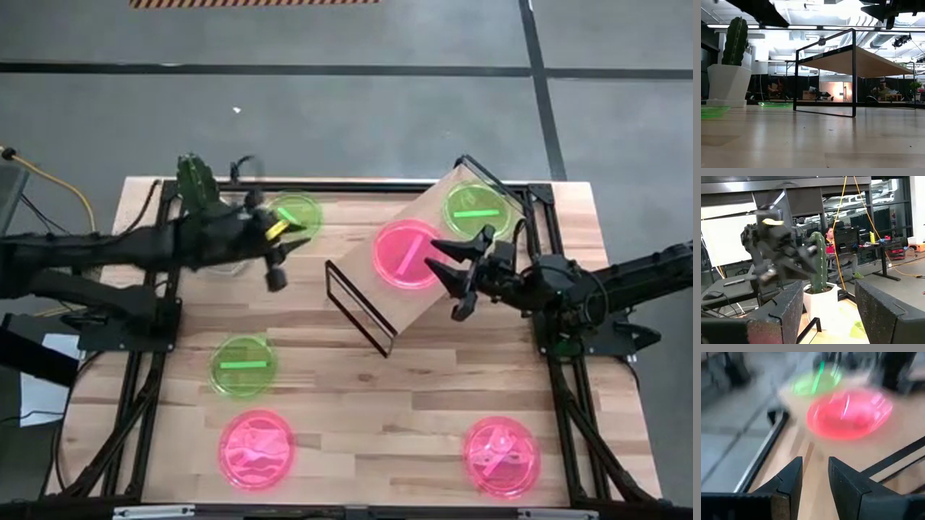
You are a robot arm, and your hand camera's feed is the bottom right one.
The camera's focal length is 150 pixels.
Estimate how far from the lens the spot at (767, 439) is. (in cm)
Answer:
Approx. 51.6 cm.
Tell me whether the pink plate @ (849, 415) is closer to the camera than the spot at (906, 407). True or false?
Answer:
True.
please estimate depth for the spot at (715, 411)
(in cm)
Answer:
Approx. 273.2 cm.
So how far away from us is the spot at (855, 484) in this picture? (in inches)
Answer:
Approx. 2.6 in.
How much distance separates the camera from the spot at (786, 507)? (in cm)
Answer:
Approx. 4.8 cm.
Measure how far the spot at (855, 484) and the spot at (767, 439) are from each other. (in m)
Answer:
Approx. 0.482 m.
